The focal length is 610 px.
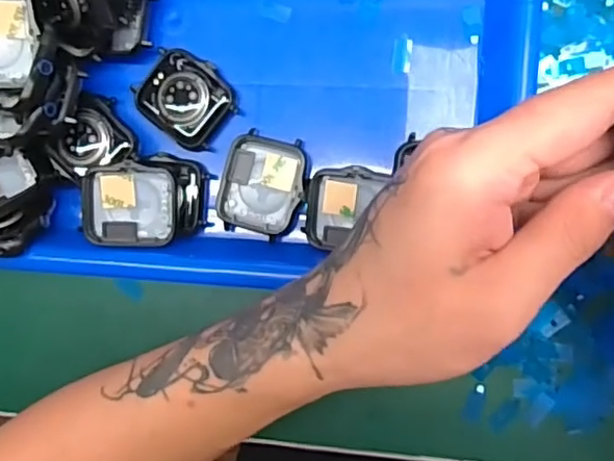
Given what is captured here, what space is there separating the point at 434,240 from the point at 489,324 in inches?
1.20

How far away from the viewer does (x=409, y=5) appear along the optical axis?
28.5cm

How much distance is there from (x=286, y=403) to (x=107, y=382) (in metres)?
0.079

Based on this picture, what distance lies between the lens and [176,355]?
230 millimetres

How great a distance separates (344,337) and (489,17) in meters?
0.169

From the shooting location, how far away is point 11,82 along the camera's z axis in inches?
10.44

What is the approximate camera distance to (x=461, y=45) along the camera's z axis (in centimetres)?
28.4

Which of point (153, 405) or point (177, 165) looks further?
point (177, 165)

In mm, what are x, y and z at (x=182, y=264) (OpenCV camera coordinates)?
(-60, 17, 296)

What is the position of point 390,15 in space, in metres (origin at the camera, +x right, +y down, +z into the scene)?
(0.039, -0.101, 0.286)

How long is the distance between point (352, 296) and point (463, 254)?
3.7 centimetres

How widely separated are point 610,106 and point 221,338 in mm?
146

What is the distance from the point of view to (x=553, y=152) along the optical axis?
170 mm

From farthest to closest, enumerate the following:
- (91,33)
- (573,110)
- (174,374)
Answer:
(91,33), (174,374), (573,110)

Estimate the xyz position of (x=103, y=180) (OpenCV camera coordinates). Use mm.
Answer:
(-95, -23, 283)

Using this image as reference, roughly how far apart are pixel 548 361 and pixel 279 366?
14.4 centimetres

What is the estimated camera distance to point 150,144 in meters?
0.304

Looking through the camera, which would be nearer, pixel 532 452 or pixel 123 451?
pixel 123 451

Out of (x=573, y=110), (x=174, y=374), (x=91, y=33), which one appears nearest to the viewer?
(x=573, y=110)

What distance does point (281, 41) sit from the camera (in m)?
0.294

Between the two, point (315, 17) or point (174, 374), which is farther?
point (315, 17)

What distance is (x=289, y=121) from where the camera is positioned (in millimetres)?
297

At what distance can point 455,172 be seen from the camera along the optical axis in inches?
6.69
